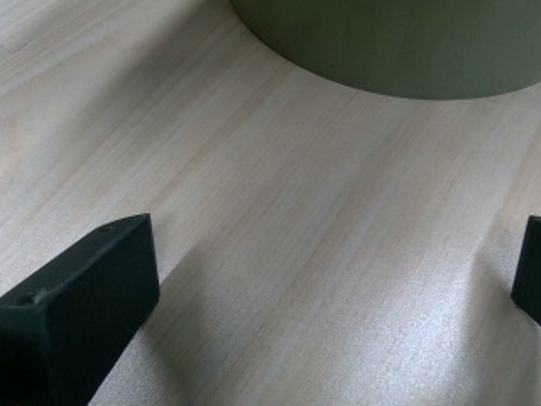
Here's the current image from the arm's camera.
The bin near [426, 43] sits 104 mm from the camera.
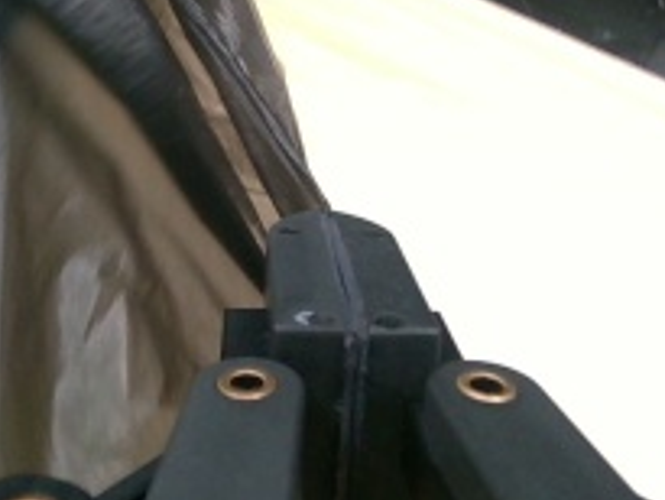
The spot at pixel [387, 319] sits 83 mm from the camera.
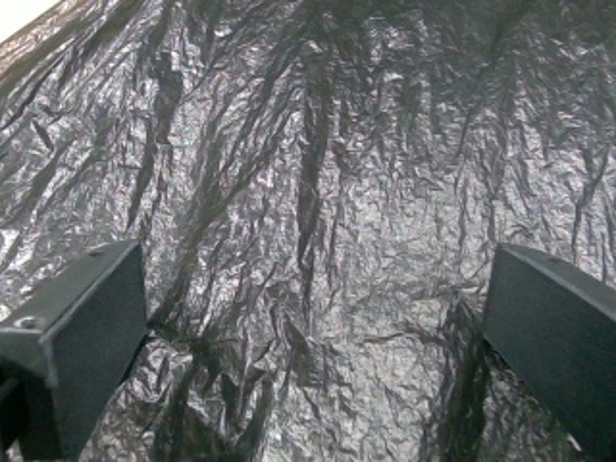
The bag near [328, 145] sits 146 mm from the camera.
